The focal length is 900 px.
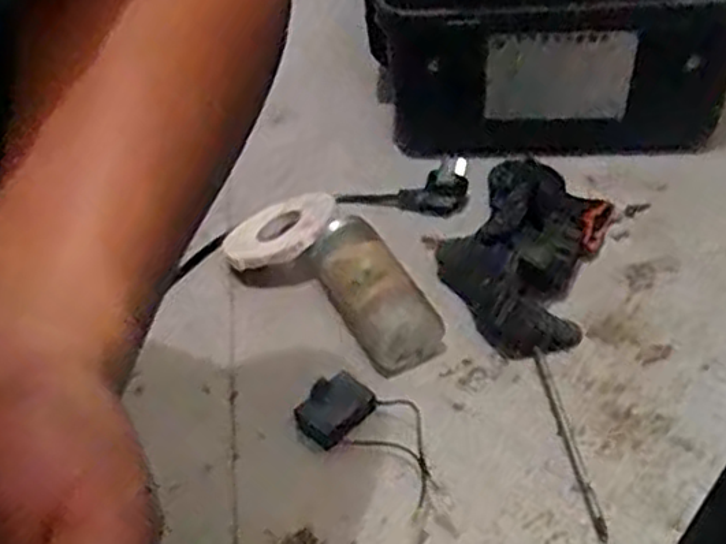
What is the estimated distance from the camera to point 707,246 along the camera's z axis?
2.315ft

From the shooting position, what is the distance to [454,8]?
0.713 meters

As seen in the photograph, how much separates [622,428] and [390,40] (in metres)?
0.380

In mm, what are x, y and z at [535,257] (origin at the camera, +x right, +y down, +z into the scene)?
(128, -11, 661)

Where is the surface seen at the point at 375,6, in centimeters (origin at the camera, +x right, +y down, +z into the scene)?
(1.1, -22.8, 77.1)

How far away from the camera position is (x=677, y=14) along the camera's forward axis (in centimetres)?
69.7

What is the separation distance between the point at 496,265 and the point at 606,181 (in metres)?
0.198

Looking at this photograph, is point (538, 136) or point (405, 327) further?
point (538, 136)

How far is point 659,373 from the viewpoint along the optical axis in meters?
0.629

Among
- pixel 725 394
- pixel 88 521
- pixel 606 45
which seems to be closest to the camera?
pixel 88 521

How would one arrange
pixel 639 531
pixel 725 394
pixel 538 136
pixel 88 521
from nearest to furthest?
pixel 88 521
pixel 639 531
pixel 725 394
pixel 538 136

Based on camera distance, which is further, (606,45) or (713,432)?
(606,45)

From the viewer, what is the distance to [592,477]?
578 mm

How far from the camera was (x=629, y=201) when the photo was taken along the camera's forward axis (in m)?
0.758

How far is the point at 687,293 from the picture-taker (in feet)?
2.230

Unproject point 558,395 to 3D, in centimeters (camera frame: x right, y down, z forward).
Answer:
(13.7, 8.6, 62.3)

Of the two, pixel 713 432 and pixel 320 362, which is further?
pixel 320 362

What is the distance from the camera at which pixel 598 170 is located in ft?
2.590

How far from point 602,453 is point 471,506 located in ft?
0.320

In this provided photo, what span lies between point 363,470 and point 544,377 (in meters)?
0.145

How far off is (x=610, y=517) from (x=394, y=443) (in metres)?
0.147

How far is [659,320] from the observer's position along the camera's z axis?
67.0 cm

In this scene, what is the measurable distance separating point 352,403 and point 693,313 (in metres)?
0.268
